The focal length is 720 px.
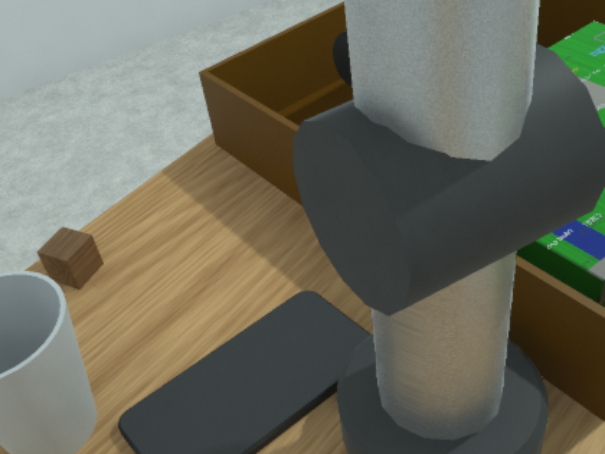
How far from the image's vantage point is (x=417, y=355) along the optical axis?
334 mm

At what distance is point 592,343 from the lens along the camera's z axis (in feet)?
1.269

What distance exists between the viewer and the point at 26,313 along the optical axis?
1.410 ft

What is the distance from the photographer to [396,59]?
0.789ft

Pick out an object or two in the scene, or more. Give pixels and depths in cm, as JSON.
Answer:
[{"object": "phone", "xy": [241, 395], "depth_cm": 44.0}, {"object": "block", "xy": [71, 257], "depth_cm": 52.4}]

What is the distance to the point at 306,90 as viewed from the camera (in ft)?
2.297

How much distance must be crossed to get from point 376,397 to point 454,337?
0.300 ft

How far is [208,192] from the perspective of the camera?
0.614 m

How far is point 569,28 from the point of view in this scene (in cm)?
66.9

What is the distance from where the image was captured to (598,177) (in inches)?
11.22

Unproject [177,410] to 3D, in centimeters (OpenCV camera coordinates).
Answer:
(-7.6, 11.2, 43.6)

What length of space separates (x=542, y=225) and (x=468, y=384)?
96 millimetres

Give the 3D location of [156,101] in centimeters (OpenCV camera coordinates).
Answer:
(-50.3, -43.0, 246.1)
